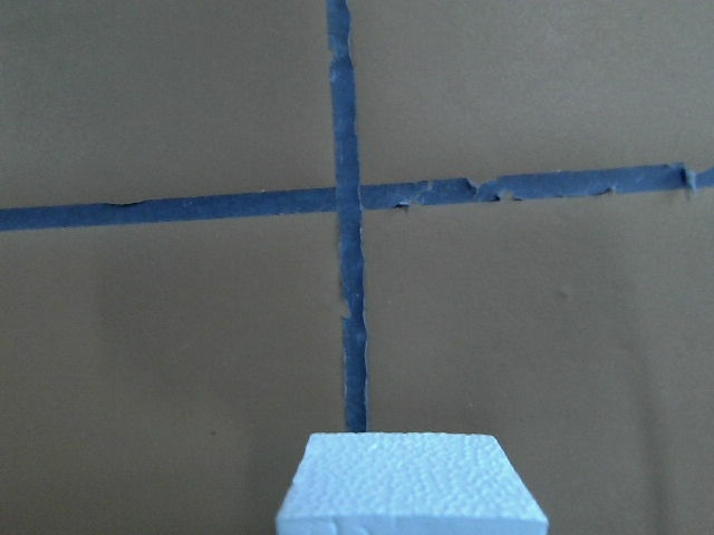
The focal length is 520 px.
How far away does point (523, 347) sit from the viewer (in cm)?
18.6

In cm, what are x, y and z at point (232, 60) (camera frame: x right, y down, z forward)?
(-5.0, -8.1, 20.4)

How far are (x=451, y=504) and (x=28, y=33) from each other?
241mm

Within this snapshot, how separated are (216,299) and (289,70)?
0.306 ft

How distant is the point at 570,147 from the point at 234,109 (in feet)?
0.420

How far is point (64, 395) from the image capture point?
20.3 cm

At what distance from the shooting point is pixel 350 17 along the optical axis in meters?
0.199

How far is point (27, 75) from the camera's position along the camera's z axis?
0.213 m

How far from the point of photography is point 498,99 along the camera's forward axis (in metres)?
0.192

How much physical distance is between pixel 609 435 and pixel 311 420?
0.106m

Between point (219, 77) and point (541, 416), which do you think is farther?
point (219, 77)

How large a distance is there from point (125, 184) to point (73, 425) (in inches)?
3.83

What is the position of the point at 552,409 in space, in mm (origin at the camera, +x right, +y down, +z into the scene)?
(69, 51, 183)

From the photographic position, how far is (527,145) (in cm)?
18.9

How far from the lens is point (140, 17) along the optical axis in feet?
0.685

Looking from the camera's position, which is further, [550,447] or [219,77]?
[219,77]

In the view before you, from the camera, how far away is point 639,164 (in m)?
0.184

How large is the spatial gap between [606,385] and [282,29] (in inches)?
7.07

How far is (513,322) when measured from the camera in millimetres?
186

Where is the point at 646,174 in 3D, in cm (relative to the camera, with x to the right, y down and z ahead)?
(10.3, -3.3, 18.4)
